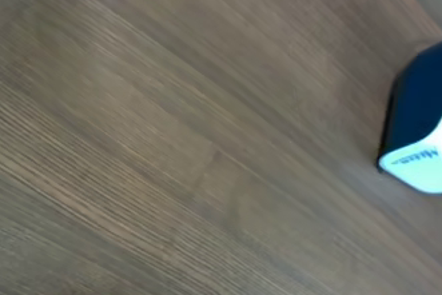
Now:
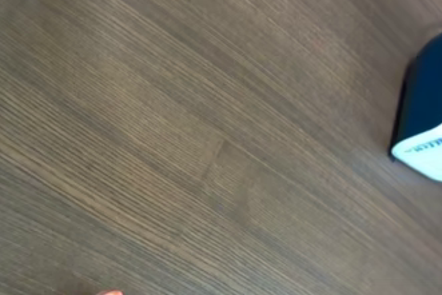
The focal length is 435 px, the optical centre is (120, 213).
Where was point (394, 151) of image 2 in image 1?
[381, 163]
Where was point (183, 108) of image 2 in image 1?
[175, 119]
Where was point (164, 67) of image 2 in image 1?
[157, 79]
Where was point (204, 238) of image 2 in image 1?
[196, 246]
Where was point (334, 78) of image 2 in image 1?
[323, 91]
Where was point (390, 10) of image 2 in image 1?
[377, 25]
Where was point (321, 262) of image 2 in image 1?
[310, 271]
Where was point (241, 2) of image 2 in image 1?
[232, 16]
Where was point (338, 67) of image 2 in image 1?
[327, 80]
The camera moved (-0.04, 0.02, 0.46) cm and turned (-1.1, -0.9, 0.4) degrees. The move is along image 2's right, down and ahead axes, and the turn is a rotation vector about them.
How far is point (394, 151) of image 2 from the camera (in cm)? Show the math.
Same point in image 1: (381, 163)
Lens distortion: small
With the camera's turn undone = (381, 163) rotated by (1.1, 0.9, -0.4) degrees = (391, 152)
Parallax in x = 391 − 394 = -3 px, too small to triangulate
Depth ≈ 37.8 cm
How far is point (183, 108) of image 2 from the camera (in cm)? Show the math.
Same point in image 1: (175, 119)
Lens distortion: small
With the camera's turn undone = (175, 119) rotated by (1.1, 0.9, -0.4) degrees = (182, 110)
Parallax in y = 110 − 108 = 2 px, too small to triangulate
Depth ≈ 30.6 cm
